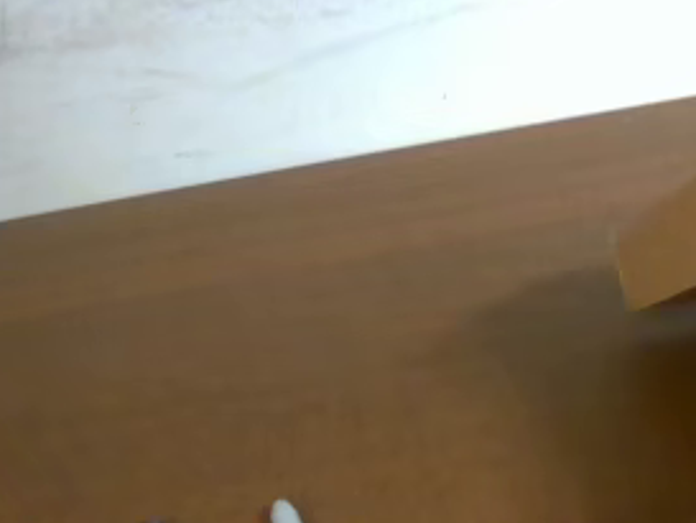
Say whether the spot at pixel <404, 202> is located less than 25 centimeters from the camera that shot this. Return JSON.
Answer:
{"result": false}
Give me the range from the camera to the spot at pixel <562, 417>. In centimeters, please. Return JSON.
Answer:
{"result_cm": 35.9}
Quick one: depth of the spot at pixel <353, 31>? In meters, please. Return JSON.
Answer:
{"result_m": 0.586}
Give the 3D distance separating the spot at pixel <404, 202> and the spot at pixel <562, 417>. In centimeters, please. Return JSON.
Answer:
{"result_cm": 22.7}
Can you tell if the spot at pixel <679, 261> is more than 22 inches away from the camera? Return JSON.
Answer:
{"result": false}
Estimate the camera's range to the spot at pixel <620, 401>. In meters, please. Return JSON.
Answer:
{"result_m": 0.363}
